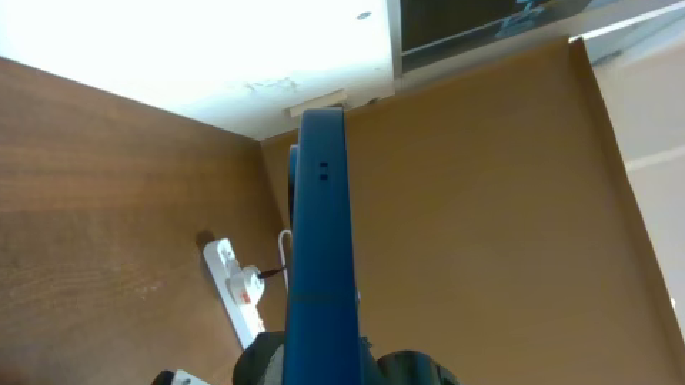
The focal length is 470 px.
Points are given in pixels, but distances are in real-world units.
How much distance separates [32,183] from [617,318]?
3.728 feet

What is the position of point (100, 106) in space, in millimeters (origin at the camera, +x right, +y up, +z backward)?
(-291, 104, -548)

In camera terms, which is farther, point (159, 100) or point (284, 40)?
point (159, 100)

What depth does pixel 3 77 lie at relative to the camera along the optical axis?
1.354ft

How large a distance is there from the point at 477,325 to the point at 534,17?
703 millimetres

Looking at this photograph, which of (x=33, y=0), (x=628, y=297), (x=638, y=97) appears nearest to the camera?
(x=33, y=0)

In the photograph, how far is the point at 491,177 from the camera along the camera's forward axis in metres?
1.082

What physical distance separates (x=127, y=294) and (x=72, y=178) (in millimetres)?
135

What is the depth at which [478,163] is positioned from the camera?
108.7 cm

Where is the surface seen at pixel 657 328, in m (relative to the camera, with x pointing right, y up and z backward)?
(0.696, -0.302, -1.033)

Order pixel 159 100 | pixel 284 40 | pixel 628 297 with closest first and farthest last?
pixel 284 40, pixel 159 100, pixel 628 297

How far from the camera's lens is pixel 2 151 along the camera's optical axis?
38.7 centimetres

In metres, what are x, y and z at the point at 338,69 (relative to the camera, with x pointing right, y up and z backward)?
(-0.007, 0.209, -0.792)

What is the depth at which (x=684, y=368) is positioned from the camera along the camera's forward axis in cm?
102.3

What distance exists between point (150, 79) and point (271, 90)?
0.244 m

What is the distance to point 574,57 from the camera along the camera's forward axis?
1.061 meters

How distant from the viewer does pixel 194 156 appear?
77.0 cm

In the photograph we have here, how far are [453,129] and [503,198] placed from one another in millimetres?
198

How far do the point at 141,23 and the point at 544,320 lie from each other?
101.2cm

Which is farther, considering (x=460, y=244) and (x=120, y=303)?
(x=460, y=244)

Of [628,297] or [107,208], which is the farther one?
[628,297]

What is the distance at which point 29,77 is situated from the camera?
445mm

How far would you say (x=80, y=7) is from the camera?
38.8cm
